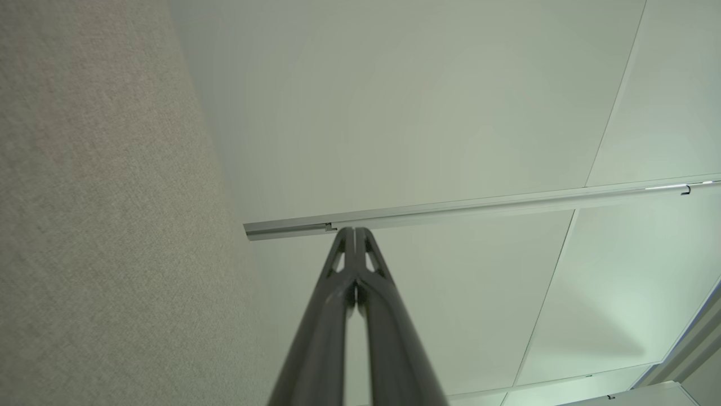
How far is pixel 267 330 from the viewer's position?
47.2cm

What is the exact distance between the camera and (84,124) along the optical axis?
0.165 metres

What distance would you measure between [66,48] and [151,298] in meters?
0.174

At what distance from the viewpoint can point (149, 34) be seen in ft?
0.787

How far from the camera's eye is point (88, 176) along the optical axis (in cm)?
16.5

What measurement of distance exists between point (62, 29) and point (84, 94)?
3.8cm

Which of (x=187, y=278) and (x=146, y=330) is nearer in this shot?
(x=146, y=330)

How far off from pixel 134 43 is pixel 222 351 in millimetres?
309

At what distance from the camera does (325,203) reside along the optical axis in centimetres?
65.4

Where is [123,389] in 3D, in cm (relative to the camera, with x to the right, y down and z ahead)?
(-15.2, 12.5, 17.2)

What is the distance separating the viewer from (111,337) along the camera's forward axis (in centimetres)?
16.8

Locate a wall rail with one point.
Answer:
[479, 206]

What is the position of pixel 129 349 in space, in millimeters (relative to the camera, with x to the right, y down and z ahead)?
(-154, 104, 181)

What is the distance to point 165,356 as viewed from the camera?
214 mm

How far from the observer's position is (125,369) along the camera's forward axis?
0.577 feet

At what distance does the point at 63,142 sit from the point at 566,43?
71.8 centimetres

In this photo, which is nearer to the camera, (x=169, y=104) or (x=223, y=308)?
(x=169, y=104)

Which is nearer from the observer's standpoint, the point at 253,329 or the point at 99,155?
the point at 99,155
